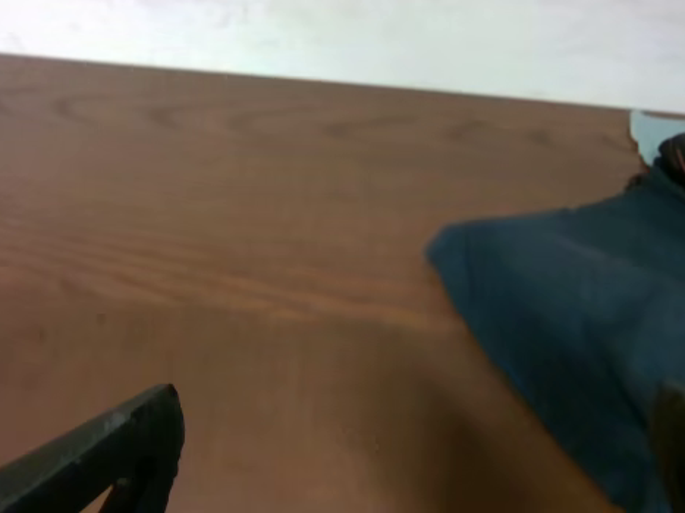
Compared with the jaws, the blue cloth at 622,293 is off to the right.
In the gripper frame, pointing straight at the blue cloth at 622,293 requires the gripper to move down.
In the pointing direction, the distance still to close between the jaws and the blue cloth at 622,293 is 21 cm.
